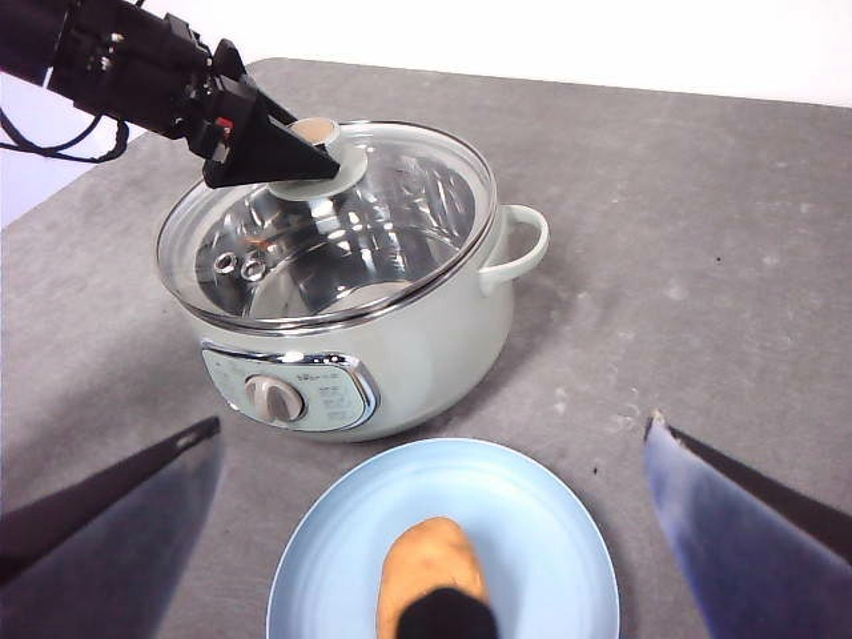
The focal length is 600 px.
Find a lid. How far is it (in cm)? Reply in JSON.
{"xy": [300, 253], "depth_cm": 52.5}
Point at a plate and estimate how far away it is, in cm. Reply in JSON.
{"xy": [542, 555], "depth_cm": 36.8}
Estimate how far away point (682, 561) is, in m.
0.117
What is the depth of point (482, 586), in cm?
32.1
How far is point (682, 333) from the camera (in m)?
0.474
